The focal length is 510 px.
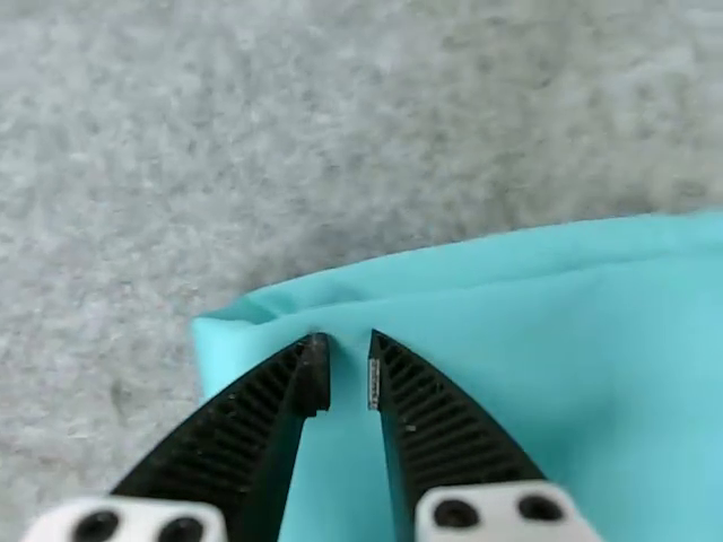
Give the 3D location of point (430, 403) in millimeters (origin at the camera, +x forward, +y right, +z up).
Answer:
(103, 17, -28)

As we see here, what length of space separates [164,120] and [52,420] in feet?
0.305

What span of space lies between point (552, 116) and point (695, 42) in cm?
5.4

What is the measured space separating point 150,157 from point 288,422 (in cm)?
8.9

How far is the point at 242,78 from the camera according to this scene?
0.149 meters

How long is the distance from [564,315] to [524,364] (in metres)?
0.018

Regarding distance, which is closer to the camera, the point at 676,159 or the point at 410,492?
the point at 410,492

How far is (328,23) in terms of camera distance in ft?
0.495

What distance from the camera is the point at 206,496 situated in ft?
0.262

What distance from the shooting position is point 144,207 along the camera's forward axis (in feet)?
0.484

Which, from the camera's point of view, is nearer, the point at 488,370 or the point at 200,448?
the point at 200,448

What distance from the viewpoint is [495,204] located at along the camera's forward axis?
159 mm

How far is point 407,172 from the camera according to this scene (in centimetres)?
15.5

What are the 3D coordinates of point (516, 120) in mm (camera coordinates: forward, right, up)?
(158, 52, 45)

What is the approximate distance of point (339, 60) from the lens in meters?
0.152

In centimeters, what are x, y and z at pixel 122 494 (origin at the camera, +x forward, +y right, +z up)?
(7.9, -3.5, -3.5)

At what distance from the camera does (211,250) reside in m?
0.150

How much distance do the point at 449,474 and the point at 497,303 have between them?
7.3 centimetres

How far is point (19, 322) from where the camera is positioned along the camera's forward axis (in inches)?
5.78

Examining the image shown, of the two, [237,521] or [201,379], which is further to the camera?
[201,379]

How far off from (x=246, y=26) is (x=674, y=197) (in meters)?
0.142
